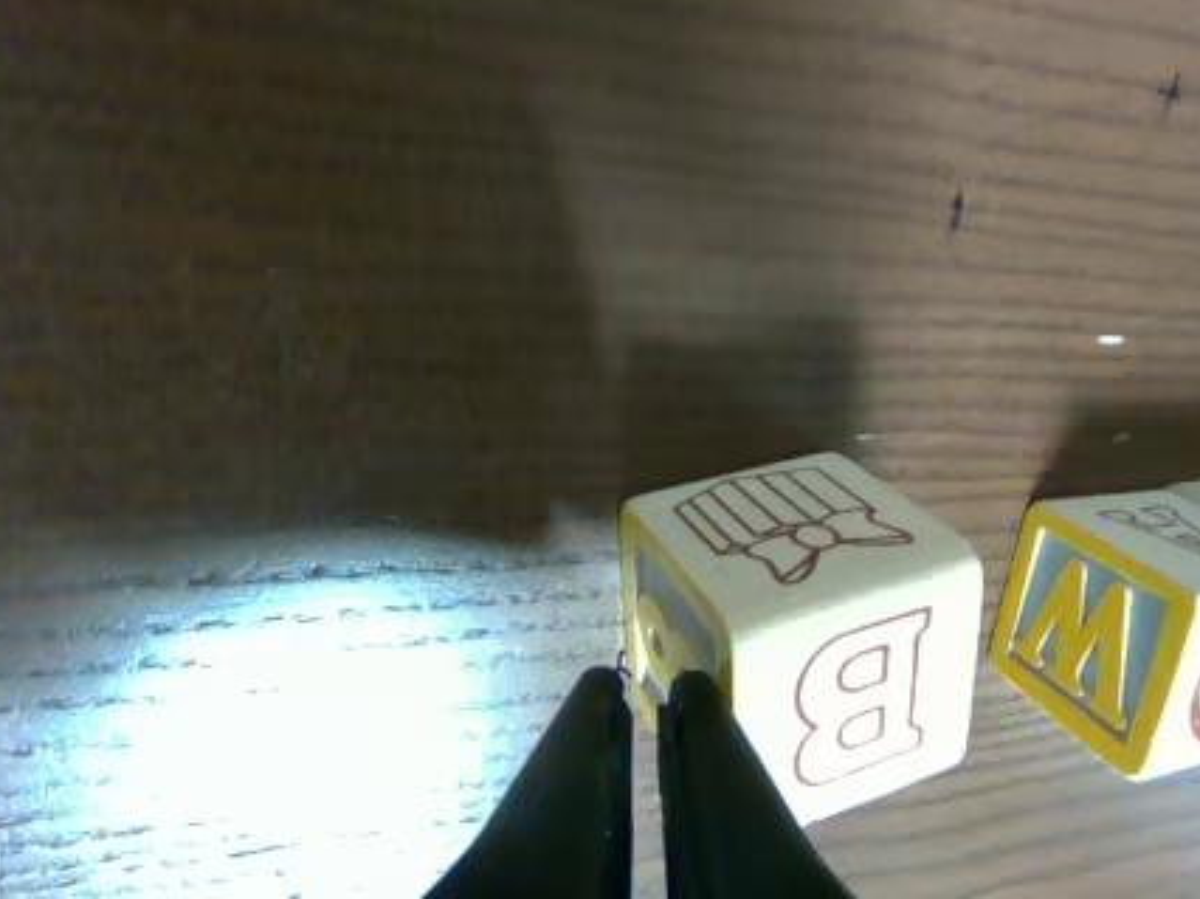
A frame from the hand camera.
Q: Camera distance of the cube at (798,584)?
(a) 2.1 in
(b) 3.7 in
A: b
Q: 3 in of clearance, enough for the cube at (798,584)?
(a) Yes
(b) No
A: a
